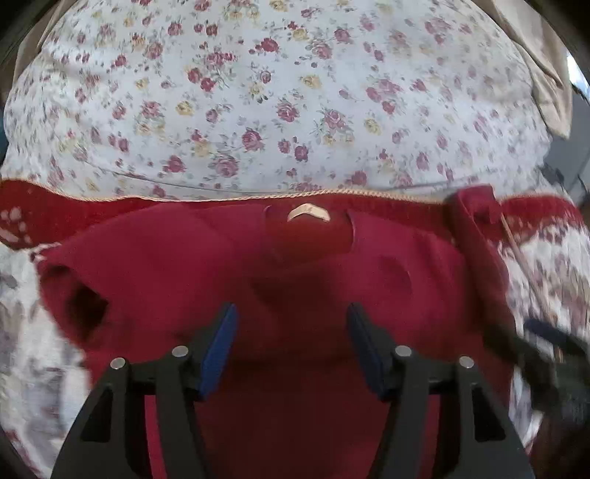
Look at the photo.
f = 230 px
the floral sheet at (280,92) depth (from camera): 24.6 cm
the surface at (444,273) depth (from camera): 20.7 cm
the dark red small shirt at (295,280) depth (from camera): 19.5 cm
the surface at (407,120) depth (from camera): 27.6 cm
the surface at (353,285) depth (from camera): 19.6 cm
the surface at (169,364) depth (from camera): 6.5 cm
